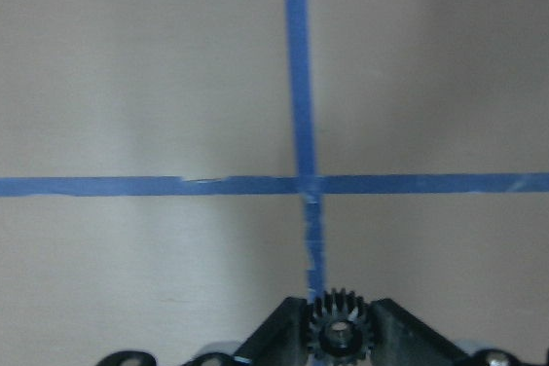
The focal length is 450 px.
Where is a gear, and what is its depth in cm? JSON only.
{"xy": [341, 339], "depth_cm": 13.3}
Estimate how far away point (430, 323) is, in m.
0.25
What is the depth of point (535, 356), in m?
0.25
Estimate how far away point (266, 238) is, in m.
0.24
